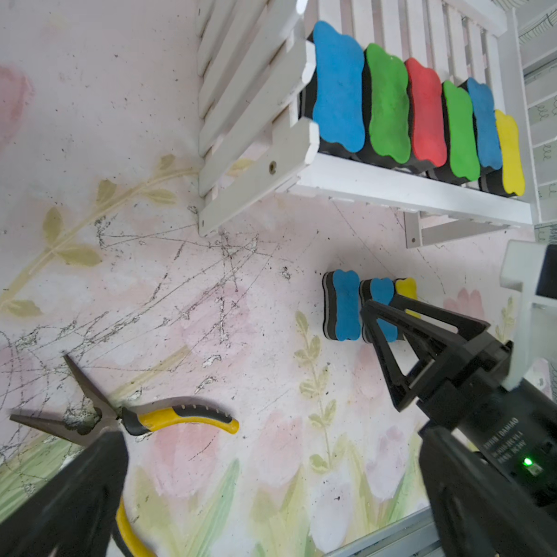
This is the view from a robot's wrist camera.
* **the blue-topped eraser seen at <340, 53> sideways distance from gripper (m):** right by 0.04
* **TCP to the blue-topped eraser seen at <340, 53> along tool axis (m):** 0.16
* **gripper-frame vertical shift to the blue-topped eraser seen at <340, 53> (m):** up by 0.11
